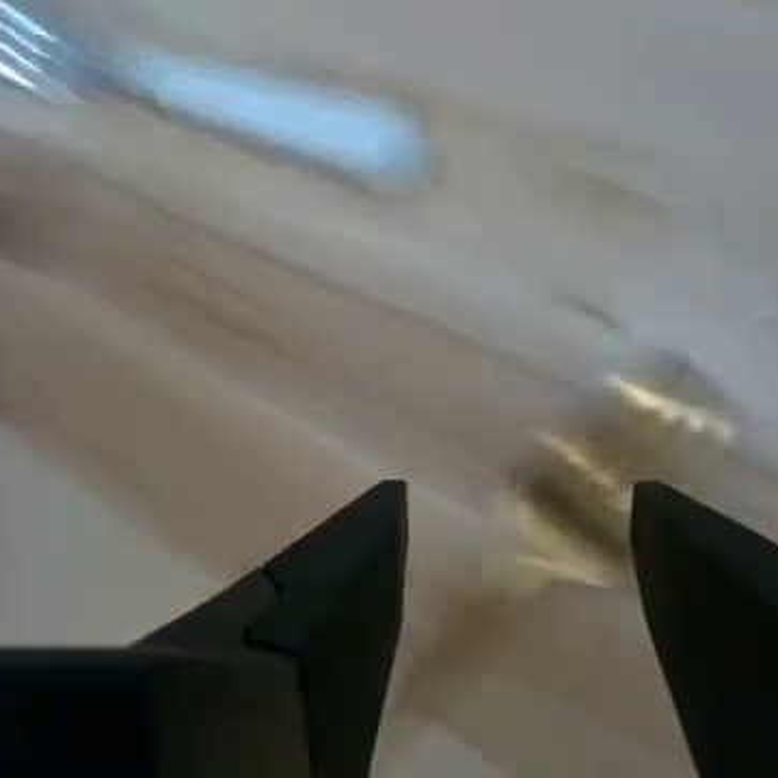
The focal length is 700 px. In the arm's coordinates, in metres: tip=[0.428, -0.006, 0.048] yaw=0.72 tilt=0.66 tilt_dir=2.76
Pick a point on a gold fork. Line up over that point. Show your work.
Gold fork: pixel (623, 452)
Where the gripper would land: (575, 521)
Gap right in the picture: about 0.010 m
Gap up in the picture: about 0.013 m
Picture right, in the arm's axes = (cos(yaw), sin(yaw)) = (cos(0.72), sin(0.72)) = (0.752, 0.659)
Picture up, in the arm's axes = (-sin(yaw), cos(yaw)) = (-0.659, 0.752)
Move = gap right * picture right + gap up * picture up = 0.010 * (0.752, 0.659) + 0.013 * (-0.659, 0.752) = (-0.001, 0.016) m
Target = tip + move = (0.428, -0.006) + (-0.001, 0.016) = (0.427, 0.010) m
Distance to move = sqrt((-0.001)^2 + 0.016^2) = 0.016 m
Lined up before moving (within 0.02 m)? 0.016 < 0.02, so yes
